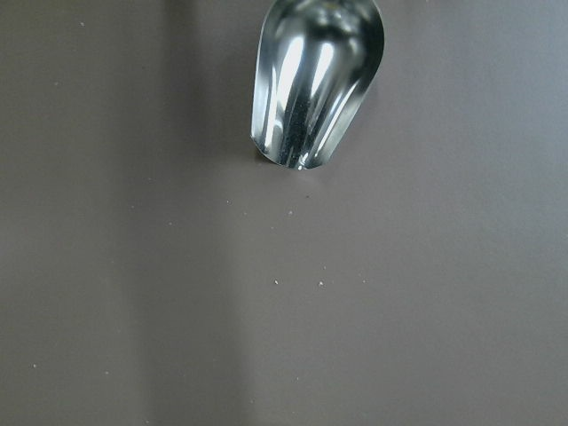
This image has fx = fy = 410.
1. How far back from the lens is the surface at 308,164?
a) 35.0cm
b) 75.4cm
a
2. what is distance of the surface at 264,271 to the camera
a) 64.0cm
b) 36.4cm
b
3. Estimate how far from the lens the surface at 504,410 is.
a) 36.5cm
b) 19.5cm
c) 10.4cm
a
